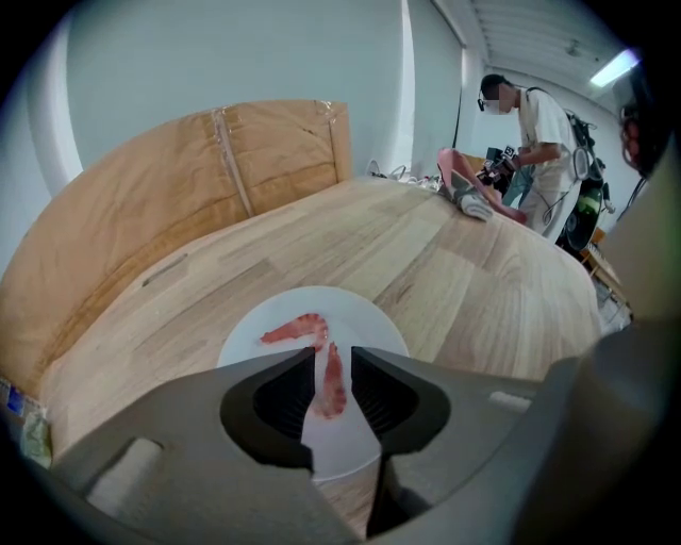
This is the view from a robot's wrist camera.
How much further from the camera does the spot at pixel (x=206, y=264) appear to be than the spot at pixel (x=209, y=340)? 9.2 cm
How much further from the camera does the spot at pixel (x=309, y=129) appear to be than the spot at pixel (x=273, y=324)? 22.9 cm
How much further from the camera does the spot at pixel (x=235, y=165) appear to be than the spot at pixel (x=222, y=261)? 7.2 cm
